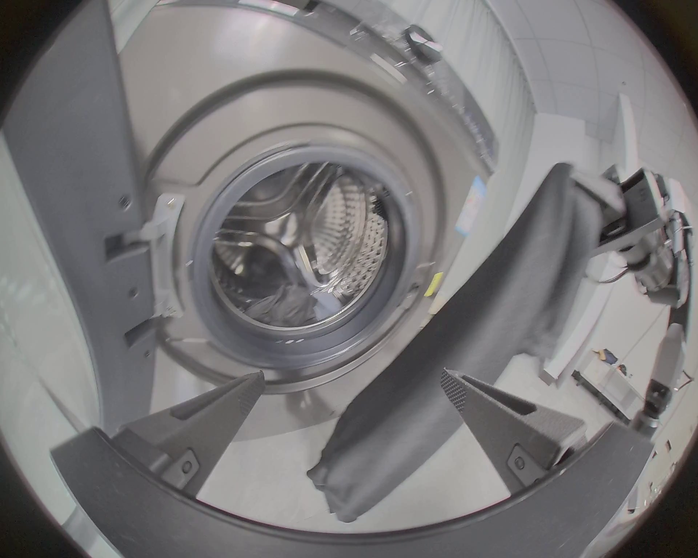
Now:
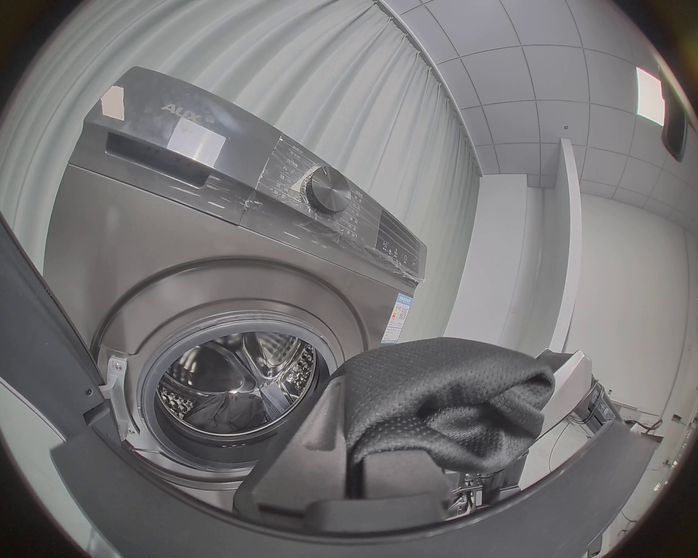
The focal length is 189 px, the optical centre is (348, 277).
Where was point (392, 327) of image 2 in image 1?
[465, 214]
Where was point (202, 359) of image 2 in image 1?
[252, 265]
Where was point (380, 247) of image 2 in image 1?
[465, 115]
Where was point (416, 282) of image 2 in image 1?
[490, 171]
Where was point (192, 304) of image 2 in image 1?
[279, 121]
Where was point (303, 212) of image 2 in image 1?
[401, 53]
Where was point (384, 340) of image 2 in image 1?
[457, 227]
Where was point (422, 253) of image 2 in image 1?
[496, 145]
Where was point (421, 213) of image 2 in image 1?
hidden
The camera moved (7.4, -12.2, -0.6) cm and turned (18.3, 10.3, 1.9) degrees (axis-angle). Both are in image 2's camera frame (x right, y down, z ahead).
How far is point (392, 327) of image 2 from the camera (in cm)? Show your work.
In image 1: (465, 214)
Lens distortion: too large to triangulate
Depth by eye: about 38.7 cm
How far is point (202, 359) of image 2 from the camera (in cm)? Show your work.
In image 1: (252, 265)
Lens distortion: too large to triangulate
Depth by eye: about 42.7 cm
